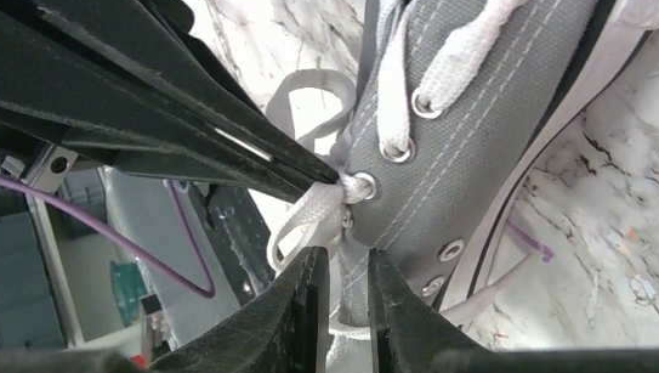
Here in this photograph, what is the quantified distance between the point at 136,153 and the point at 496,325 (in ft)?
0.474

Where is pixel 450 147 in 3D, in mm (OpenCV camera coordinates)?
(30, -9, 127)

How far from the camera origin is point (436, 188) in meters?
0.135

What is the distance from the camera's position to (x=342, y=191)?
14.6 cm

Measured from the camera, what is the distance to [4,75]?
12.0 centimetres

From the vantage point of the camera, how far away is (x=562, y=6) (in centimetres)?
10.4

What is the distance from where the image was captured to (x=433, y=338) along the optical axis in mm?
81

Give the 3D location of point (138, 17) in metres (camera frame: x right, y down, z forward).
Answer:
(-0.045, -0.040, 0.128)

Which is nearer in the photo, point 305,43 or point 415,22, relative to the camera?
point 415,22

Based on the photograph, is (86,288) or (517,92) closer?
(517,92)

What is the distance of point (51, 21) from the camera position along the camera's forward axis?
12.3cm

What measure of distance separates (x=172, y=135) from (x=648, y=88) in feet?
0.398

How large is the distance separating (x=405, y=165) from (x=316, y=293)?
0.041 m

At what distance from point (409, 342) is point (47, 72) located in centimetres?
10.1

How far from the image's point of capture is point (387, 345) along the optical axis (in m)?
0.080

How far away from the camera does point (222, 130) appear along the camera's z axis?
14.0 centimetres

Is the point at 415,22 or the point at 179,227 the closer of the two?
the point at 415,22
